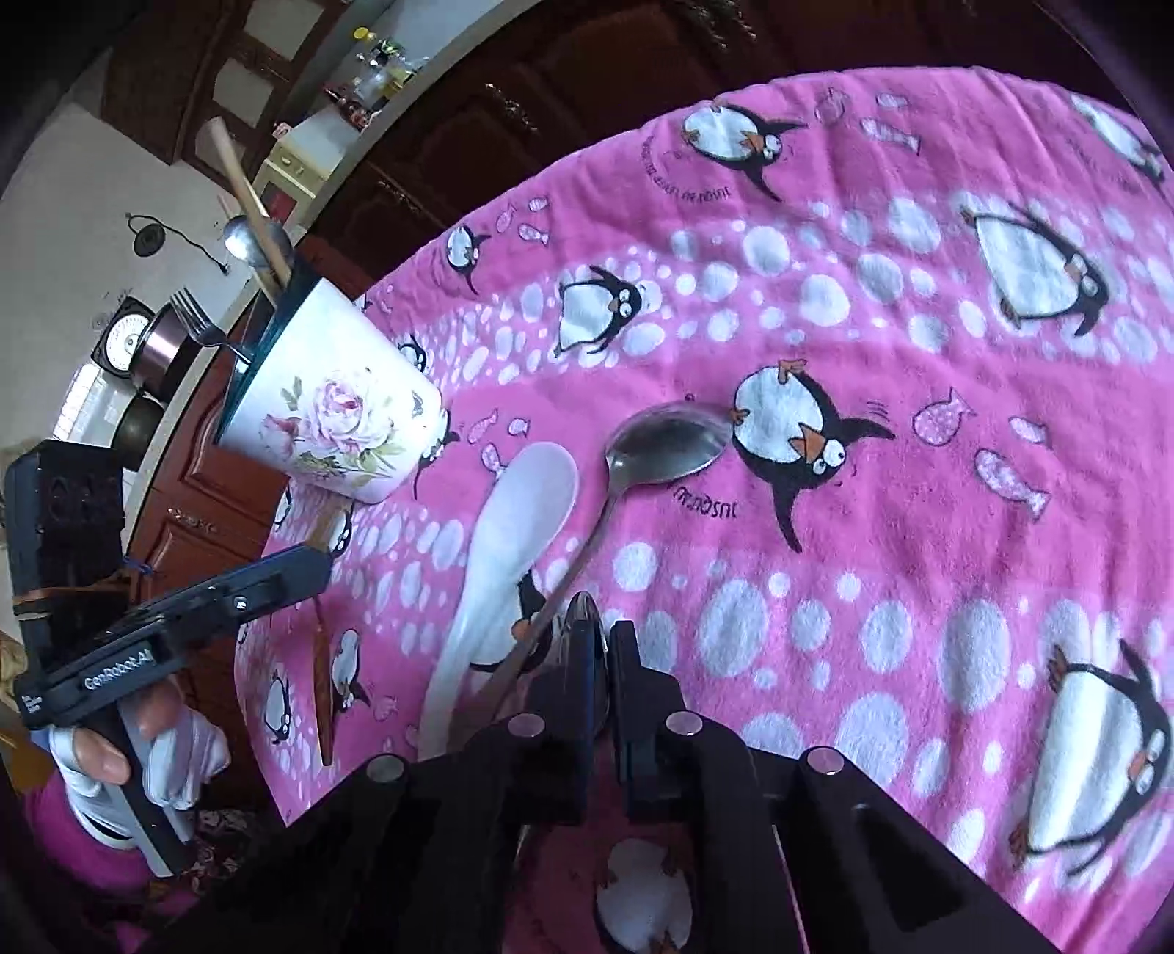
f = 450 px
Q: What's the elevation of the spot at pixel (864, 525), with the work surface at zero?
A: 0 mm
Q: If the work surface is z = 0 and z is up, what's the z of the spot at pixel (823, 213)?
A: 16 mm
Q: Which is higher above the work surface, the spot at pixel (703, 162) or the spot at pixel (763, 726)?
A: the spot at pixel (703, 162)
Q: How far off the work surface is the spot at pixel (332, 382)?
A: 69 mm
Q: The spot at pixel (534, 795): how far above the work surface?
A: 46 mm
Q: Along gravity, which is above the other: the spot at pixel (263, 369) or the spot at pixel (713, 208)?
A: the spot at pixel (263, 369)
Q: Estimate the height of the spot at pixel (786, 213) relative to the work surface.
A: 17 mm
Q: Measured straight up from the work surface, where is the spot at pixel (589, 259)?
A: 17 mm
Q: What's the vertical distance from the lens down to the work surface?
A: 109 mm
